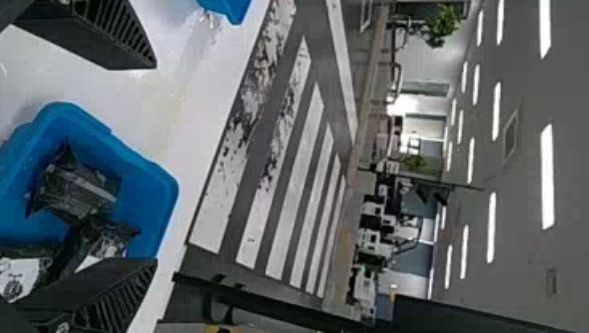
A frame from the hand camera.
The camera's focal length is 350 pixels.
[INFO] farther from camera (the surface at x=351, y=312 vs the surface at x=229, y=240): the surface at x=351, y=312
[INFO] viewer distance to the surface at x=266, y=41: 8.8 ft
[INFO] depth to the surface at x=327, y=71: 14.9 ft
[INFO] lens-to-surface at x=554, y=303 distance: 11.9 ft
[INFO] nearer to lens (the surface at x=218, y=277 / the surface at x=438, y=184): the surface at x=218, y=277
